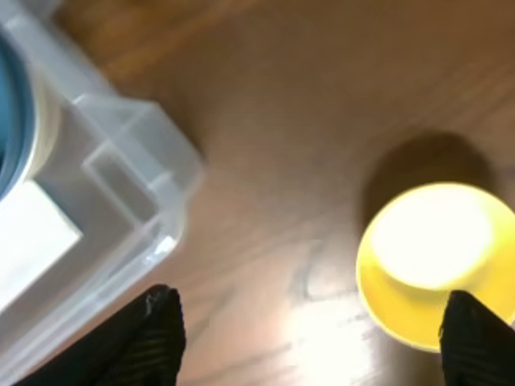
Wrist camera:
If a perception system reported the yellow cup's side relative to the gripper in the camera view without error, which side would it report, left or right?
right

If the yellow cup were pushed a little toward the left edge of the frame, would it get farther from the centre?
no

